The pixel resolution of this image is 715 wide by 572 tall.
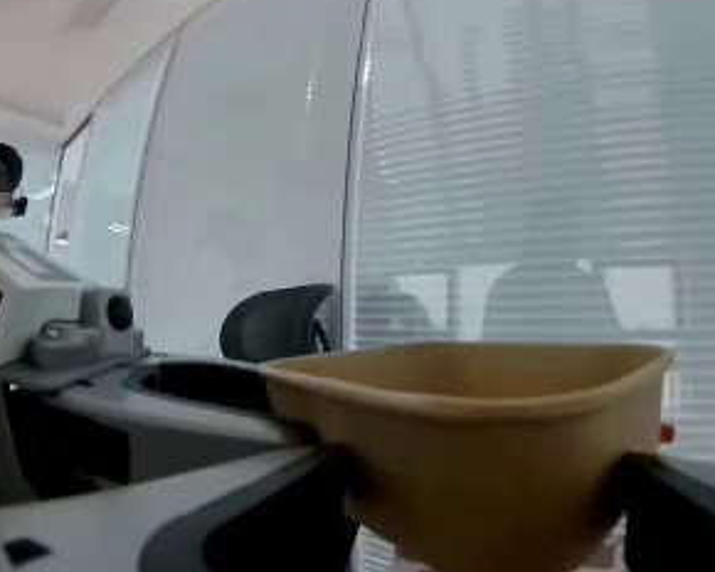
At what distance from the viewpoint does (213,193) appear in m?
1.120

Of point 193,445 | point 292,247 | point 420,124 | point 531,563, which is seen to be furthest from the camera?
point 292,247

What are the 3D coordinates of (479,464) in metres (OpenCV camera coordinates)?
(0.020, 0.032, 0.060)

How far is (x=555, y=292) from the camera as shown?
533 mm

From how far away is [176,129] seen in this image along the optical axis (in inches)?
52.92

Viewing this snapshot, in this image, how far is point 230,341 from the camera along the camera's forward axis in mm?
788

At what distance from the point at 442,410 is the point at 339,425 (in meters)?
0.035

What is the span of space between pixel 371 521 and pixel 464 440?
0.146ft

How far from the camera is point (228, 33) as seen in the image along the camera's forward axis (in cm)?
124.9

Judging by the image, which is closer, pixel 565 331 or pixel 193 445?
pixel 193 445

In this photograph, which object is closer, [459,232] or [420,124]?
[459,232]

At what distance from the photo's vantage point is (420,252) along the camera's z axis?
27.29 inches

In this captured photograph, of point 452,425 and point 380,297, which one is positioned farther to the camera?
point 380,297

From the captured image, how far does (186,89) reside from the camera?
135.6cm

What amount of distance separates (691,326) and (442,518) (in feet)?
1.861

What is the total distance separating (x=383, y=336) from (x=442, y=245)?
212 millimetres

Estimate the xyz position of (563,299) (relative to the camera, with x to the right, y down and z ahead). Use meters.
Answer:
(0.320, 0.023, 0.524)

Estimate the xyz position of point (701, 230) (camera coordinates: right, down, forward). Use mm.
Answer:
(499, -85, 390)

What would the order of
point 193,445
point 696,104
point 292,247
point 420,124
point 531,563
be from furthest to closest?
1. point 292,247
2. point 420,124
3. point 696,104
4. point 193,445
5. point 531,563

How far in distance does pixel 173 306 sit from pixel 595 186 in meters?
1.204

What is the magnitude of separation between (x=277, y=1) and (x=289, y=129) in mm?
560

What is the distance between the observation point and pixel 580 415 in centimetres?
5.7

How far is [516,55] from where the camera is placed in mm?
597
